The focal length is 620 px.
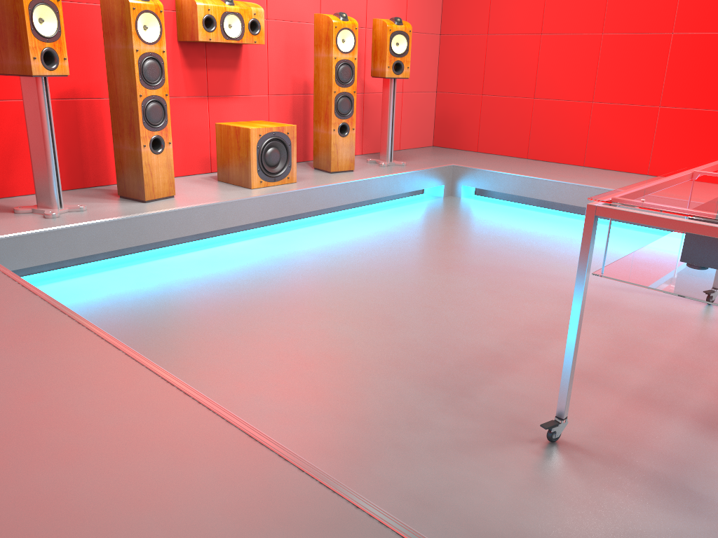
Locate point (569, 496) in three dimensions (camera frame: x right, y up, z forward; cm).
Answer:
(51, -56, 152)

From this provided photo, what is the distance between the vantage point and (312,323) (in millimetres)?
2465

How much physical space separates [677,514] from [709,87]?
3.73m

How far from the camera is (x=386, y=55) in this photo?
444 cm

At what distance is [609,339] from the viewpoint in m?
2.41

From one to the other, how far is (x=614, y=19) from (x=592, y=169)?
1.10 metres

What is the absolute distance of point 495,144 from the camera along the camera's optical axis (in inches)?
216

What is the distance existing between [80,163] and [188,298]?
1418 millimetres

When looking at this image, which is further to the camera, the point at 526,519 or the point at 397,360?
the point at 397,360

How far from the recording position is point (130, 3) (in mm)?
2978

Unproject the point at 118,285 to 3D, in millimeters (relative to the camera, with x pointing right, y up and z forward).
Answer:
(-1089, -75, 2812)

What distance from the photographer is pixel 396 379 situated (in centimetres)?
205

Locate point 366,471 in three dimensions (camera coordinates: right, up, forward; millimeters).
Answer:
(19, -516, 1587)

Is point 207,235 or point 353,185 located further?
point 353,185

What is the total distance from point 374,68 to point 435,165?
0.86 meters

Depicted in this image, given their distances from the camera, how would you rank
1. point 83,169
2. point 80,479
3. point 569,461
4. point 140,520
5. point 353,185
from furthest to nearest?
point 353,185 > point 83,169 > point 569,461 > point 80,479 > point 140,520

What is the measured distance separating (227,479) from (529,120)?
4699mm

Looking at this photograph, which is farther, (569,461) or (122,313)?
(122,313)

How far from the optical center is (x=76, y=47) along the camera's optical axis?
133 inches

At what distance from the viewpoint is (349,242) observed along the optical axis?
3.61 m

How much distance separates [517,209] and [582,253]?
3.07m

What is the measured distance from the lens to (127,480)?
44.9 inches

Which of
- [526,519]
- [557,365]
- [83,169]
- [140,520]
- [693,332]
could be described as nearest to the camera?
[140,520]
